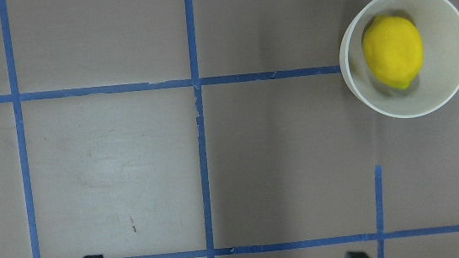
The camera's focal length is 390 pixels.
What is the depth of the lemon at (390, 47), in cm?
46.8
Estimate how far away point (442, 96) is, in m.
0.468
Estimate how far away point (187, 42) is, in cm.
51.4
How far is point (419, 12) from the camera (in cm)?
48.1
